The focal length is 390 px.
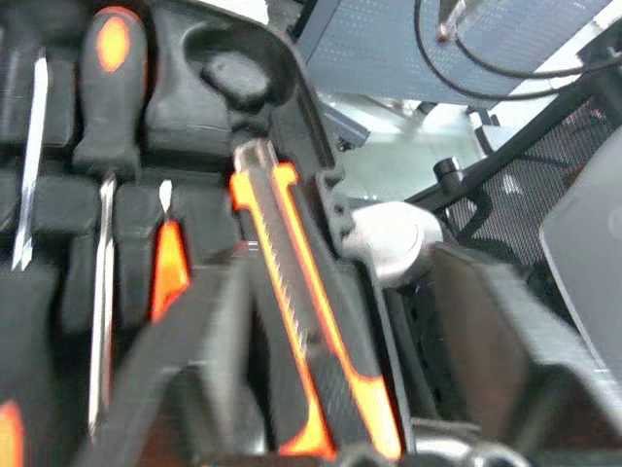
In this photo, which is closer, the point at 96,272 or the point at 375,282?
the point at 96,272

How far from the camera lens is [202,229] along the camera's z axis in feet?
0.474

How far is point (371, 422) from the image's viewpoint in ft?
0.394

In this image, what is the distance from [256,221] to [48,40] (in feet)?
0.394

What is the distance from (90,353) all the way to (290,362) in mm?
61

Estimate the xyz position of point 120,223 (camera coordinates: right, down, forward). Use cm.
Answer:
(-6.6, -0.4, 13.3)

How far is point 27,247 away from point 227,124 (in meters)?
0.095

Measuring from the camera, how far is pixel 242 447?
0.111 meters

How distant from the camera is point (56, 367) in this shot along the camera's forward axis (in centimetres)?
11.1

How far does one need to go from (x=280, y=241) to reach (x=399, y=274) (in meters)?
0.270

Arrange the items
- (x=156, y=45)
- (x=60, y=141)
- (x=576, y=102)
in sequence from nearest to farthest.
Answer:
(x=60, y=141)
(x=156, y=45)
(x=576, y=102)

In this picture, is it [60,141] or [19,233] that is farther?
[60,141]

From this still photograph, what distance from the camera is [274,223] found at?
155mm

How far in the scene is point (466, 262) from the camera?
108 millimetres

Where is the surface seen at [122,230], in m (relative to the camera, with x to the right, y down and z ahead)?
(-0.065, -0.002, 0.133)

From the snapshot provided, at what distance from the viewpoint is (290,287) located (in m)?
0.141

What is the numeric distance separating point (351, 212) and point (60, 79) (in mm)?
134

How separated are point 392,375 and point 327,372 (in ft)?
0.110

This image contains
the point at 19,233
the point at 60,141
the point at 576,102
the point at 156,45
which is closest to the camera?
the point at 19,233

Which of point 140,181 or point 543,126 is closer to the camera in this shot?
point 140,181

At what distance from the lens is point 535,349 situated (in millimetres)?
72

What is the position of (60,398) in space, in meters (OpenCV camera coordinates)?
(-0.071, 0.047, 0.108)

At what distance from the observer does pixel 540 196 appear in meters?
0.488
